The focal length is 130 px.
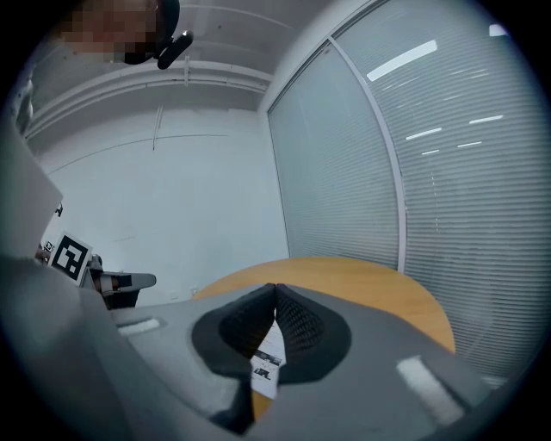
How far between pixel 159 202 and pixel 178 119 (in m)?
1.106

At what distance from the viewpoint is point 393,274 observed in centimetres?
44.2

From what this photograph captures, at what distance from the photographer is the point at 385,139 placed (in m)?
0.474

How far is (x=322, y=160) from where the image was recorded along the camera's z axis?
0.883 meters

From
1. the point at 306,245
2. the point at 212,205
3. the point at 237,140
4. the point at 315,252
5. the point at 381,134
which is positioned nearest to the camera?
the point at 381,134

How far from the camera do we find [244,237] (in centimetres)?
147.4

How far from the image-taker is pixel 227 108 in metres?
1.457

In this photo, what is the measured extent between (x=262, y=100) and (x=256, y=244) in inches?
78.90

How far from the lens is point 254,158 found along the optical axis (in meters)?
1.583

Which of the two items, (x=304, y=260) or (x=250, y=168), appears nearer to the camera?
(x=304, y=260)

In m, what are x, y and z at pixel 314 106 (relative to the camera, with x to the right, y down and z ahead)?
(0.304, -0.907, 0.810)

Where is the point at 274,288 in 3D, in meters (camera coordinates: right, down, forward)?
(-0.002, 0.058, 0.104)

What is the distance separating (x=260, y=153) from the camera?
1620 mm

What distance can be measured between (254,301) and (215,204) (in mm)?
1453

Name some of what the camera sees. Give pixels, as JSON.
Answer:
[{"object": "book", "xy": [266, 365]}]

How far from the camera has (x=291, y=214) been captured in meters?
1.333

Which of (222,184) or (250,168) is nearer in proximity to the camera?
(222,184)

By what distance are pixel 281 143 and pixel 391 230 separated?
126.1 cm
